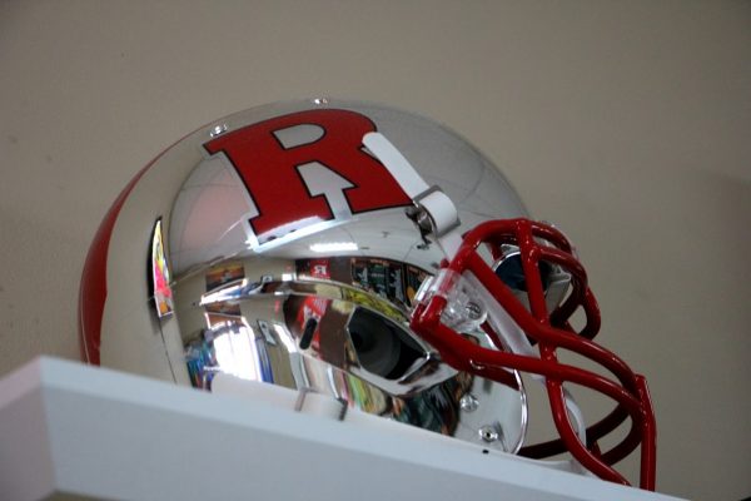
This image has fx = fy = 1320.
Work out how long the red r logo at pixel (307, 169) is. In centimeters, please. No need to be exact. 12 centimeters end to end.
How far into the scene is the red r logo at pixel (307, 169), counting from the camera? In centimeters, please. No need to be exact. 85 centimeters, roughly.
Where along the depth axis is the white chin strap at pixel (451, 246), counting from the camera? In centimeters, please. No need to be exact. The white chin strap at pixel (451, 246) sits about 85 centimeters away.
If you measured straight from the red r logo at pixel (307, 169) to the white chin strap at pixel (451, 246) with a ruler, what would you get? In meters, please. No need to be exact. 0.10 meters
